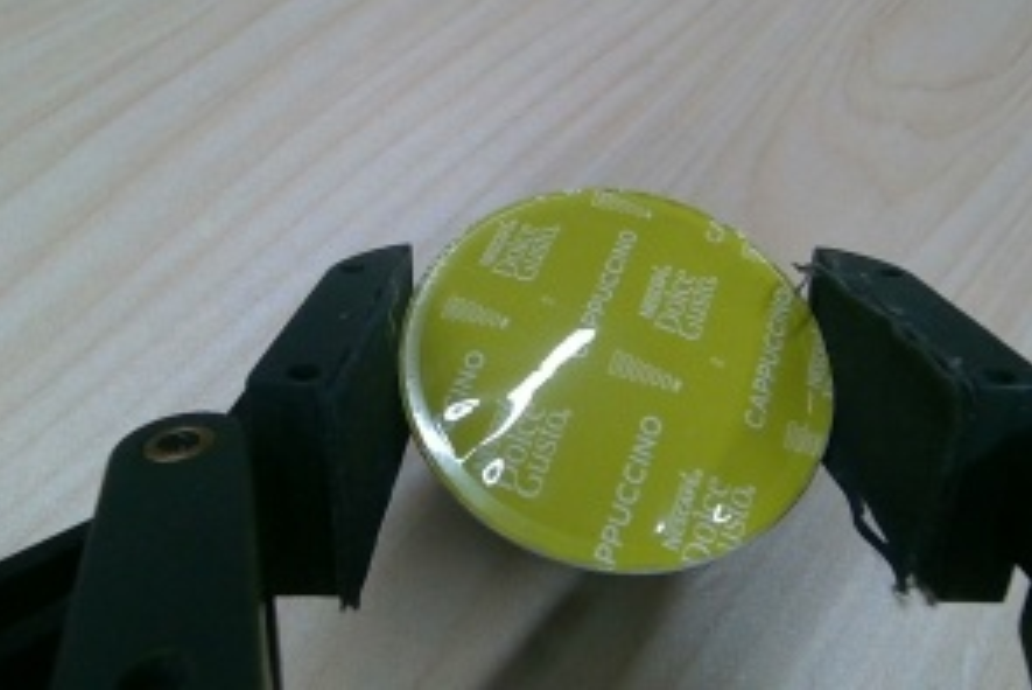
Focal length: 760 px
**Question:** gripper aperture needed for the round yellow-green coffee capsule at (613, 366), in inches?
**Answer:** 1.8 in

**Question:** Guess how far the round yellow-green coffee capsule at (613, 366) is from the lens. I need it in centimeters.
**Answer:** 8.1 cm

